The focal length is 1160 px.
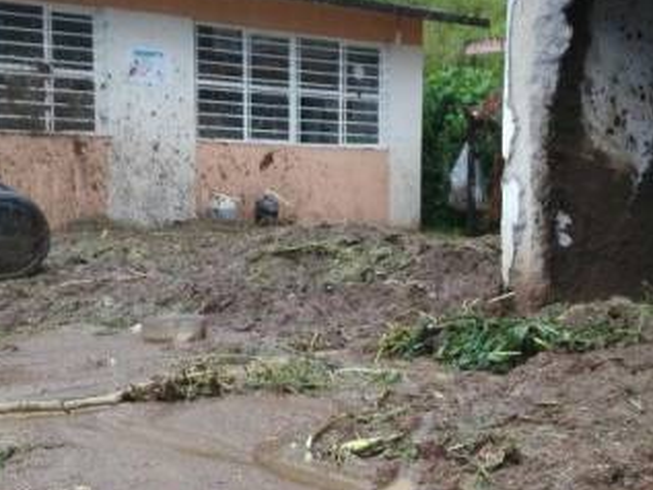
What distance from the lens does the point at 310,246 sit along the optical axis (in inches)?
414

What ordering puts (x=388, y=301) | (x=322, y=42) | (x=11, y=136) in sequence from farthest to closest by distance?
1. (x=322, y=42)
2. (x=11, y=136)
3. (x=388, y=301)

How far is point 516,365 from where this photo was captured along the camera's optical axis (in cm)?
624

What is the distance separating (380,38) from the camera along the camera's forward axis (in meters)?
15.8

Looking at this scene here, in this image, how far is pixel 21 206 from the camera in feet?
32.8

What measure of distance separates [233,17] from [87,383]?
9.08m

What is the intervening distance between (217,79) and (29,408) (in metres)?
9.60

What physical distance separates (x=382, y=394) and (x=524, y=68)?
291 cm

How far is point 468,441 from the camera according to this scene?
15.2 feet

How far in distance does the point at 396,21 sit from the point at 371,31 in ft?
1.32

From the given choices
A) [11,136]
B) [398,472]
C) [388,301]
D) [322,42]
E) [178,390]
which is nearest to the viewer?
[398,472]

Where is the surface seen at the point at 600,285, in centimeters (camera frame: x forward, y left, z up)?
(774, -186, -27)

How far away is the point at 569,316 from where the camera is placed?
6862mm

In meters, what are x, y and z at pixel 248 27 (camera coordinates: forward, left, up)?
(14.78, 0.96, 2.71)

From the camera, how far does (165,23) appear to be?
1416 centimetres

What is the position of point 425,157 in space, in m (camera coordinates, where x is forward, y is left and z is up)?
(17.12, -1.46, 1.29)

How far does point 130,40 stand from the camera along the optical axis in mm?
13912

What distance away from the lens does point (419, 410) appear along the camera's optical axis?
5145 mm

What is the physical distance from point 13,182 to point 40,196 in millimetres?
344

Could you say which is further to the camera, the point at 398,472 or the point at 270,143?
the point at 270,143

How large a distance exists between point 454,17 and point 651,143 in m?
8.00

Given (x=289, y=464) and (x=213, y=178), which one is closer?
(x=289, y=464)

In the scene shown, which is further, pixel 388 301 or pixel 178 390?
pixel 388 301
